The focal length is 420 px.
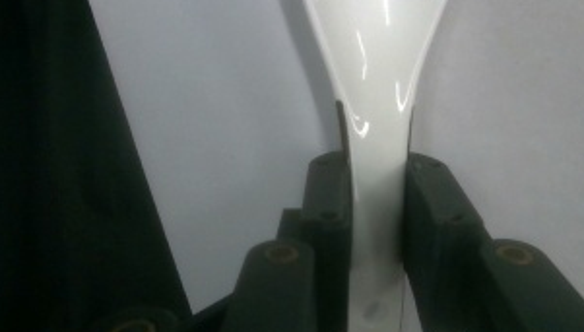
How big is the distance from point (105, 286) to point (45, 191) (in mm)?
41

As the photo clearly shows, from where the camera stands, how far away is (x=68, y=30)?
0.474 feet

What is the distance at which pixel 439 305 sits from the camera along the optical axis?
0.071 m

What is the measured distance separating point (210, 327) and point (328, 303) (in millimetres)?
21

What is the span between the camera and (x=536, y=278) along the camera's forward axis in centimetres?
5.9

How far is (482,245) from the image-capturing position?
67 mm

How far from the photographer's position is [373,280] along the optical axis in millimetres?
90

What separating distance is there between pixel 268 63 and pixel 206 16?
0.77 inches

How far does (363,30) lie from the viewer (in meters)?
0.081

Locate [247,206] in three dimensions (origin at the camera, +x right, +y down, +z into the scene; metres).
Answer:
(-0.011, 0.011, 0.113)

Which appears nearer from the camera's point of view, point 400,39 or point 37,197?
point 400,39

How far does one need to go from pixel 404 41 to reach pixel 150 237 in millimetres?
116

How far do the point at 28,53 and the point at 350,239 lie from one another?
13.5 centimetres

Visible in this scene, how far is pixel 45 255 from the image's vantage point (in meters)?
0.168

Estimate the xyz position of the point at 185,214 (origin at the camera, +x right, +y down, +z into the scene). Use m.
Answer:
(-0.028, 0.013, 0.115)

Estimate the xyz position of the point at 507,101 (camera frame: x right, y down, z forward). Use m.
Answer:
(0.055, -0.017, 0.103)

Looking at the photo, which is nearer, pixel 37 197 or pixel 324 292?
pixel 324 292

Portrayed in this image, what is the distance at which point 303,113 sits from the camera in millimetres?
109

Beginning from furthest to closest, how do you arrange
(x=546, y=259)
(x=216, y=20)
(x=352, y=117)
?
(x=216, y=20) → (x=352, y=117) → (x=546, y=259)

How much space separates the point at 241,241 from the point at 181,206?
1.8cm

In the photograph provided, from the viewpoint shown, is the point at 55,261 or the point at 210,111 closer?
the point at 210,111

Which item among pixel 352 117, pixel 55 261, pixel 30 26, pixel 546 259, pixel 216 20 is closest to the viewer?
pixel 546 259

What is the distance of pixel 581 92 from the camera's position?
3.95 inches
